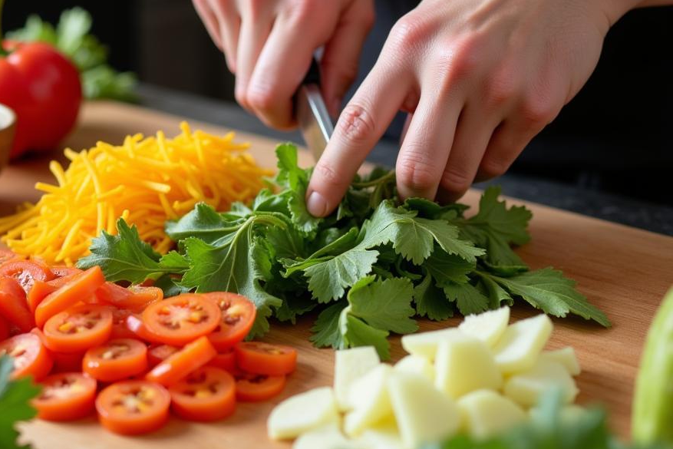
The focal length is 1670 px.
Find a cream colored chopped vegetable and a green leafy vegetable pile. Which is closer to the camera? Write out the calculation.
Cream colored chopped vegetable: pixel (540, 382), depth: about 69.2 cm
Green leafy vegetable pile: pixel (349, 258), depth: about 77.2 cm
Comparison: 69.2 < 77.2
Closer to the camera: cream colored chopped vegetable
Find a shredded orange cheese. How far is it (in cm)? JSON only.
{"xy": [127, 193], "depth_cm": 84.8}
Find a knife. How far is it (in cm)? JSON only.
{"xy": [313, 112], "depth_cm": 87.0}
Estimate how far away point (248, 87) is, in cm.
90.0
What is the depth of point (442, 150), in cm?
79.3
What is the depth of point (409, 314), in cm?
76.6
